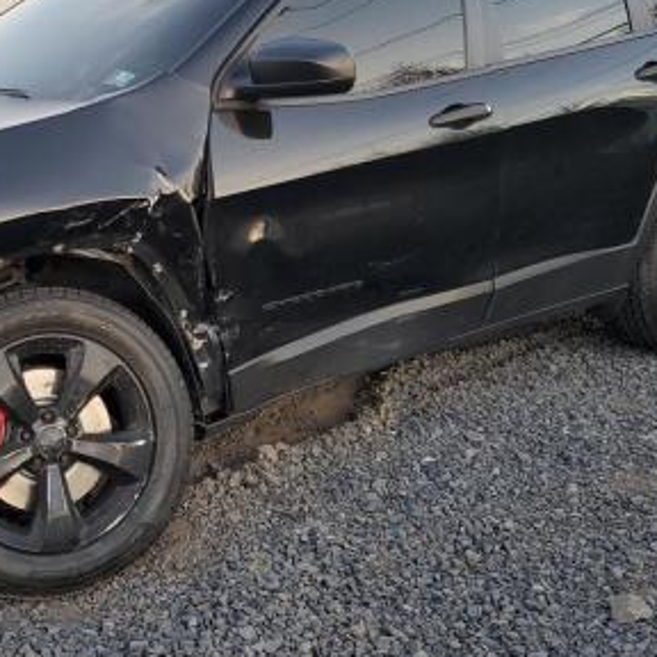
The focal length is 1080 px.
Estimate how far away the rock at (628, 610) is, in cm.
266.4
